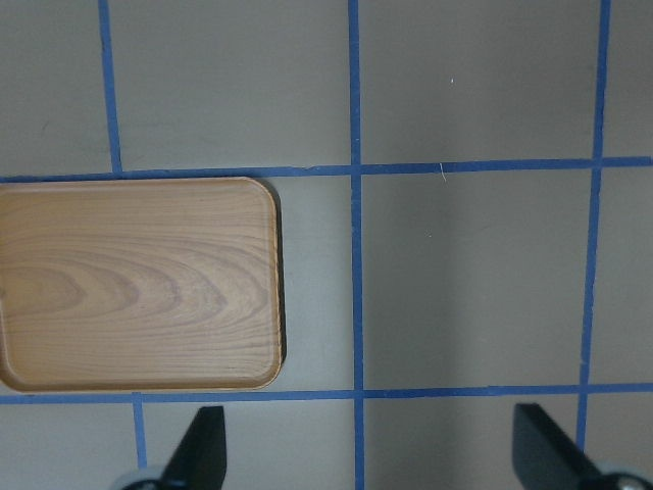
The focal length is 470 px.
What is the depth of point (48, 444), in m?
0.527
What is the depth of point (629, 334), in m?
0.499
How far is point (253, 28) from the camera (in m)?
0.462
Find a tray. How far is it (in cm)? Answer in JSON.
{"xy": [139, 285], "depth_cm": 49.8}
